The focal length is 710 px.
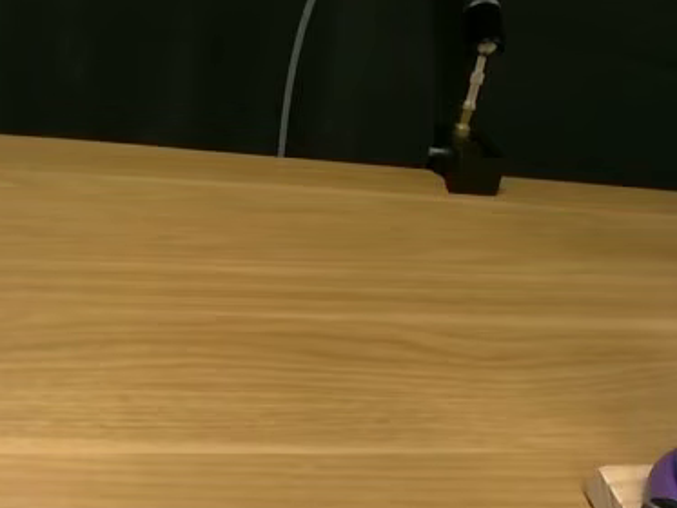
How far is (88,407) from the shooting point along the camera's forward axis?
1.028 feet

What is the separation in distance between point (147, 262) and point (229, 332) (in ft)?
0.278

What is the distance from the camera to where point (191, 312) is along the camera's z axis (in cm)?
39.5

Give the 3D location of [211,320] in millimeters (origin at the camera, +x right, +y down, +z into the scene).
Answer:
(-72, 37, 393)

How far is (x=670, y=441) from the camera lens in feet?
1.224

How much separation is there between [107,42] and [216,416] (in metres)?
0.414

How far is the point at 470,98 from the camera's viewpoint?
2.082 ft

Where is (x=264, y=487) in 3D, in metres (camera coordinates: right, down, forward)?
(-0.032, 0.099, 0.293)

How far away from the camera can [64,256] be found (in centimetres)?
42.3

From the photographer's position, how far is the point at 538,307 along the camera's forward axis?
1.551 ft

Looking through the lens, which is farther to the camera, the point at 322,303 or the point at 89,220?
the point at 89,220

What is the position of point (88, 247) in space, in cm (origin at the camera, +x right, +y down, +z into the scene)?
(-15.8, -0.4, 43.6)

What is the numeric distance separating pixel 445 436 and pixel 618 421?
101 mm

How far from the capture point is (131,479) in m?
0.282

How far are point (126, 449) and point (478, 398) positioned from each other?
0.183 m

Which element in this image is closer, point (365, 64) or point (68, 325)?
point (68, 325)

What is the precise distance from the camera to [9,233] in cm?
43.4

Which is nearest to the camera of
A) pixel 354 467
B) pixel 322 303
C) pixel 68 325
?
pixel 354 467

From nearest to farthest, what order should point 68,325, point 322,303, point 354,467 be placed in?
1. point 354,467
2. point 68,325
3. point 322,303

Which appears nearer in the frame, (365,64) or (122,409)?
(122,409)

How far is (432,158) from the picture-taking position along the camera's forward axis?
64.2cm

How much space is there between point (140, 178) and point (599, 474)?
38.1 cm

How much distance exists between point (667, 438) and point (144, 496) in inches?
10.49
